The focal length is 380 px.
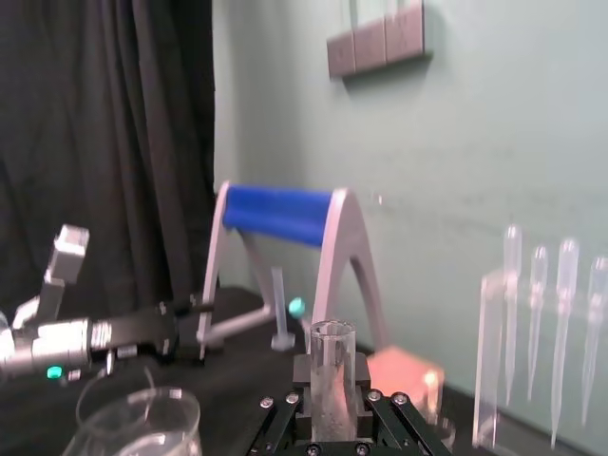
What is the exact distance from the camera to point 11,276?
3.570 feet

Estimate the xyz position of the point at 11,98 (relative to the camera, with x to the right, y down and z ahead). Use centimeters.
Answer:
(-80.8, -37.1, 101.4)

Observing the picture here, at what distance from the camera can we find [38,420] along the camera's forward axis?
48.8 cm

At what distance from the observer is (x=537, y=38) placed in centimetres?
58.1

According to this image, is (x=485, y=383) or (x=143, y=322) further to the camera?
(x=143, y=322)

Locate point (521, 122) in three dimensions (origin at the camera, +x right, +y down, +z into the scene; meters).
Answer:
(0.356, -0.187, 0.620)

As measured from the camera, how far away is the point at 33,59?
1.02m

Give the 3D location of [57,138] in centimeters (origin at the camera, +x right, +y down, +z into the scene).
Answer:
(-72.6, -27.8, 107.5)

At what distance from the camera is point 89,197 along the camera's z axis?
3.671 ft

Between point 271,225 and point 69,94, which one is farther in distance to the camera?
point 69,94

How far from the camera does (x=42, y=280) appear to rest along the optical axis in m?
1.12

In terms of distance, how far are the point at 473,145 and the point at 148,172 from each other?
0.83m

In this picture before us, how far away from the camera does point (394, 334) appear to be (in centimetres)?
93.4

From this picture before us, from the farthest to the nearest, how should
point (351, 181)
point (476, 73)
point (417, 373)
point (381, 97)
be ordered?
point (351, 181) > point (381, 97) > point (476, 73) > point (417, 373)

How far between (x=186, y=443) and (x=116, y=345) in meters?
0.20

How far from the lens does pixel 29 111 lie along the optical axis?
103.6 cm

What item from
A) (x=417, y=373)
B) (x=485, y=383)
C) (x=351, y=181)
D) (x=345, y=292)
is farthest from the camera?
(x=345, y=292)

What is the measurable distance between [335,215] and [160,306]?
26.5 cm

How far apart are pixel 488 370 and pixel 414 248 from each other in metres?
0.45

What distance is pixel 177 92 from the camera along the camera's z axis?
957 mm

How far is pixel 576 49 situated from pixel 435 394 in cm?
53.3

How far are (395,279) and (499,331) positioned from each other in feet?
1.64

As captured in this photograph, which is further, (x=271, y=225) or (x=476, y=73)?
(x=476, y=73)
